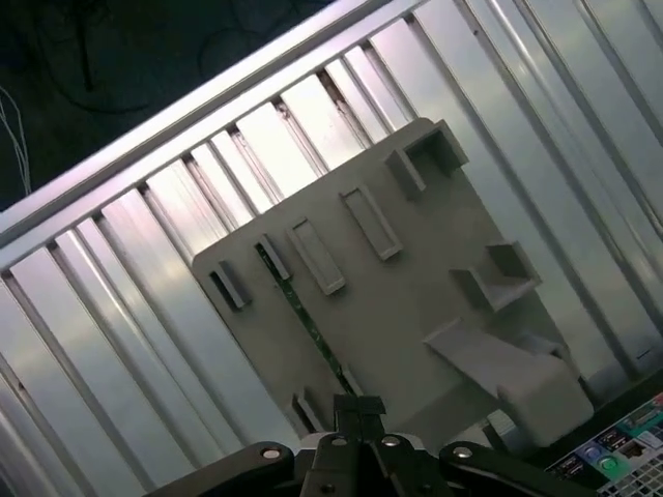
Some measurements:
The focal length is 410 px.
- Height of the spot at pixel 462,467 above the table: 20.4 cm.
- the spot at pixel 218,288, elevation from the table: 2.8 cm.
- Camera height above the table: 30.8 cm.
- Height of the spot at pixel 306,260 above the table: 1.8 cm.
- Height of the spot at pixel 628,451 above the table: 4.3 cm.
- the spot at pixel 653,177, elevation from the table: 0.0 cm.
